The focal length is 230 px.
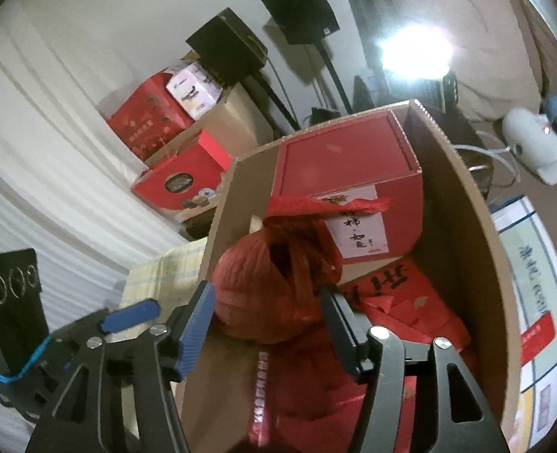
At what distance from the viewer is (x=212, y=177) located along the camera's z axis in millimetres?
643

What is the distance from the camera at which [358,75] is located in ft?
2.313

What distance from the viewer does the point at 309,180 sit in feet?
0.520

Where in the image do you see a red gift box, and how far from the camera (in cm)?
(348,172), 14.2 cm

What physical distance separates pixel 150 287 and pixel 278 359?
328 mm

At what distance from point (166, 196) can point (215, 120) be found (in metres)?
0.305

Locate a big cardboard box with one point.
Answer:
[471, 239]

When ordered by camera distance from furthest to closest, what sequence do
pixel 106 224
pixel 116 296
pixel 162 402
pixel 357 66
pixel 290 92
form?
pixel 290 92, pixel 357 66, pixel 116 296, pixel 106 224, pixel 162 402

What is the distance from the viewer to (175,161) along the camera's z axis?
58.8cm

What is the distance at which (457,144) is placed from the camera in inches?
9.75

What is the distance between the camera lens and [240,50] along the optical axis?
476 mm

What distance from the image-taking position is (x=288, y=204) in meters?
0.152

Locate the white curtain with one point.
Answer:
[49, 157]

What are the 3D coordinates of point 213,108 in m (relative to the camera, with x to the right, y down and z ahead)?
(-0.177, -0.329, 0.557)

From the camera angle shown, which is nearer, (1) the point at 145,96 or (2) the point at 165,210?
(1) the point at 145,96

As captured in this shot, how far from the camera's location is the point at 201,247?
1.215ft

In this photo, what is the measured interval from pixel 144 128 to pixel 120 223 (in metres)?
0.295

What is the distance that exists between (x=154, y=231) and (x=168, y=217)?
0.081 meters

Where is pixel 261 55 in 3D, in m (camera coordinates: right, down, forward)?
(-0.042, -0.465, 0.495)

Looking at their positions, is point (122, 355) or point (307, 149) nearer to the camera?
point (122, 355)
